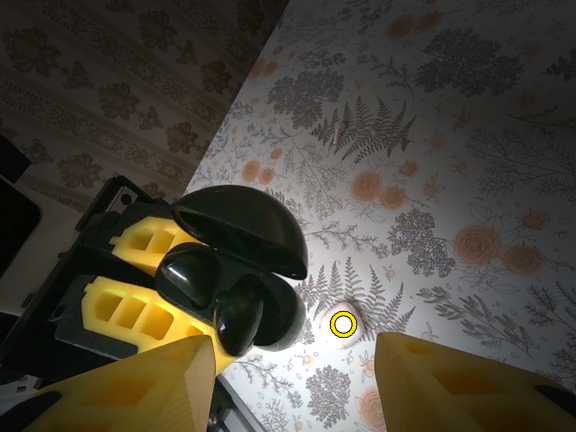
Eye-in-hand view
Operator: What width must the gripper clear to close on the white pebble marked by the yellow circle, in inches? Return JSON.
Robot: {"value_in": 1.9}
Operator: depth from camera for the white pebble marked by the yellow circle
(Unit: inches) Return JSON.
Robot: {"value_in": 15.1}
